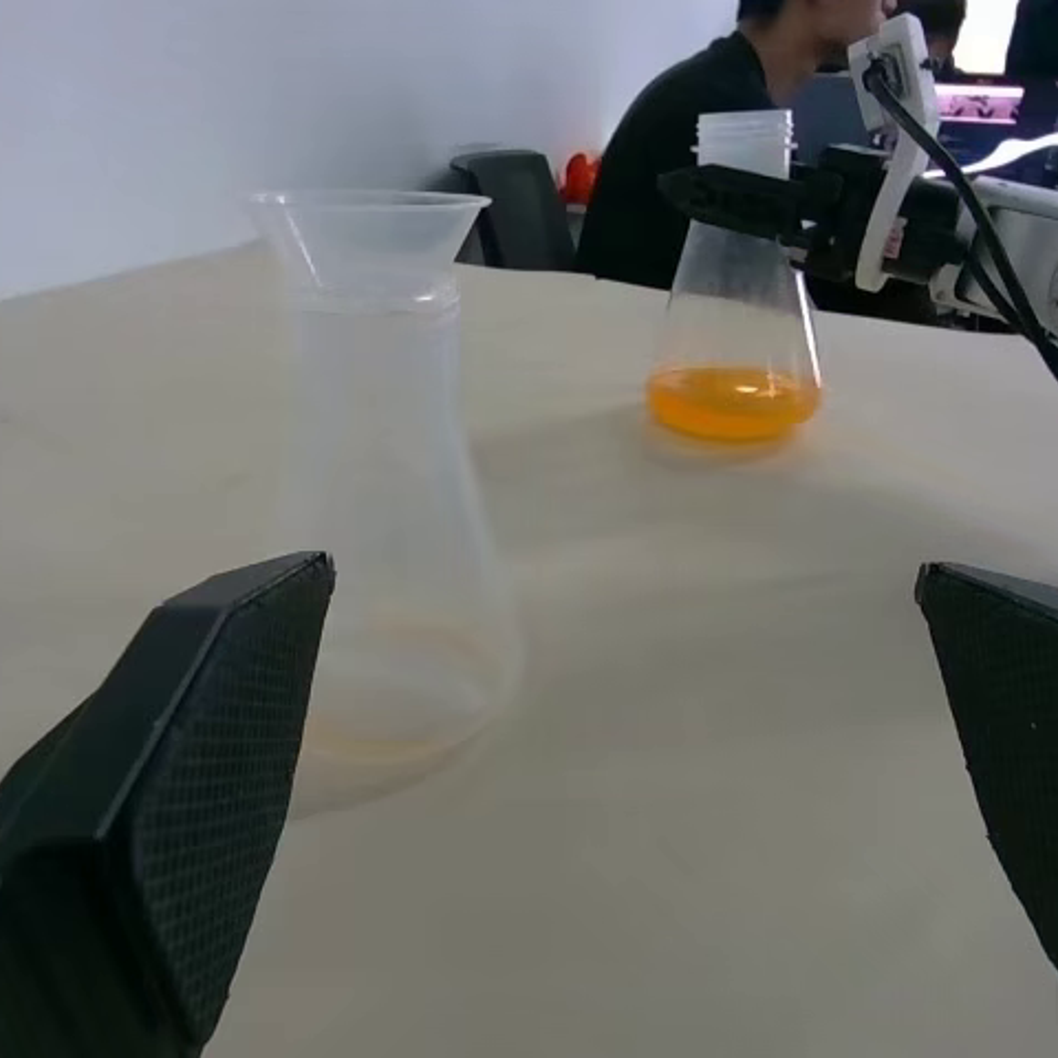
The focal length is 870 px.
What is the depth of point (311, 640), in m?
0.10
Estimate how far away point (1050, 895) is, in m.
0.07
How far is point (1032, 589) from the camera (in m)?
0.09
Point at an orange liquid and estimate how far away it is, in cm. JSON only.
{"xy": [739, 406], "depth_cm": 41.5}
